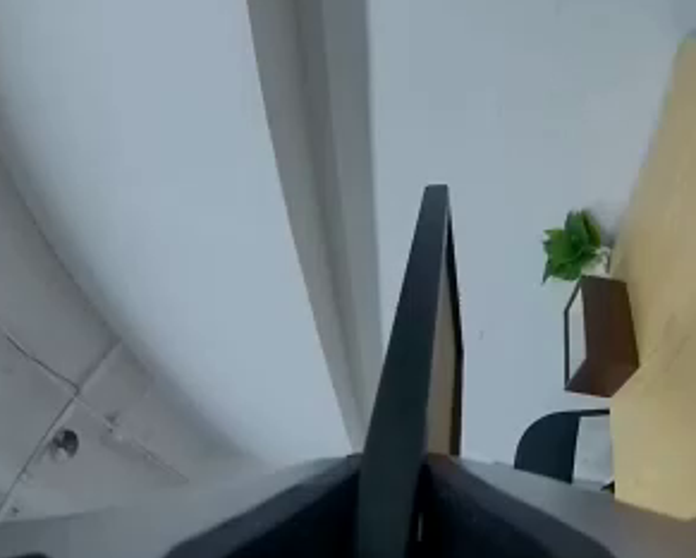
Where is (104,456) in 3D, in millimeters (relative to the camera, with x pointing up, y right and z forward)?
(-1357, -1939, 2439)

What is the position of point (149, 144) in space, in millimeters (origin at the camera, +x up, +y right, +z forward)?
(352, -533, 887)

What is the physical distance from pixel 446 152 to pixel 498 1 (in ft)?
1.071

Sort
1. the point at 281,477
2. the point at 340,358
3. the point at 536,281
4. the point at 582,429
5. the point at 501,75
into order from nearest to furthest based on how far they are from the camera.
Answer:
the point at 281,477, the point at 501,75, the point at 536,281, the point at 582,429, the point at 340,358

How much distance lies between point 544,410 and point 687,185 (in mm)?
1141

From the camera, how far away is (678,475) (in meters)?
0.308

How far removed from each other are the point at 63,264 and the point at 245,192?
168.1 cm

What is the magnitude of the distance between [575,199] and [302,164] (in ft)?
2.112

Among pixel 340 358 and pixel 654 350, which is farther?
pixel 340 358

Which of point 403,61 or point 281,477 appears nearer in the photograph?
point 281,477

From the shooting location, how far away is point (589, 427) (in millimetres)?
1024

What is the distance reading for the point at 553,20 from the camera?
0.495 metres

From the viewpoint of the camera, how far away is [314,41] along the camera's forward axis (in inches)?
27.45

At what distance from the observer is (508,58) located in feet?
1.885

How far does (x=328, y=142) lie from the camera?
2.814 ft

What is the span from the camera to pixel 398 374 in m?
0.116

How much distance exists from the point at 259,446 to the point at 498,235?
2596 mm

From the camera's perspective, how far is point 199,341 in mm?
1642

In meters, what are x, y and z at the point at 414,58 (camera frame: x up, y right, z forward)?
(0.441, 0.124, 0.647)

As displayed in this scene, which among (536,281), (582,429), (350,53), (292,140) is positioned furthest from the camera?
(582,429)

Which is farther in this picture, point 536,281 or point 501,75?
point 536,281

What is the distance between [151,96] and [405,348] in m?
0.936

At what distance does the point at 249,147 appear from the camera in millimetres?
761
